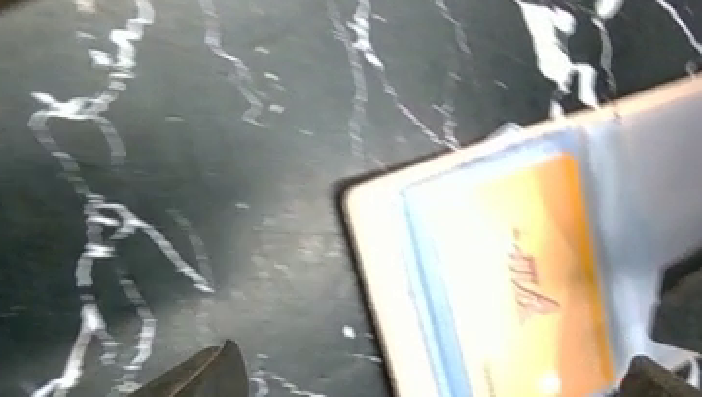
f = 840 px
### How far back from the lens is point <524, 137> in metres? Answer in JSON.
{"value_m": 0.276}

### What's the range from the camera to point <193, 117> in metres? Answer in JSON.
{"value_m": 0.242}

### Depth of point <253, 294> from the viewer in metres? Answer in JSON.
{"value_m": 0.253}

### Checking: how far is point <39, 257> from my camera right now in metres? Answer in JSON.
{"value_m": 0.233}

### camera to point <578, 22> longer than camera to point <92, 30>? Answer in JSON.
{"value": true}

### If I'm looking through this camera, how far away is point <652, 273> in metres? Answer in JSON.
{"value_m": 0.293}

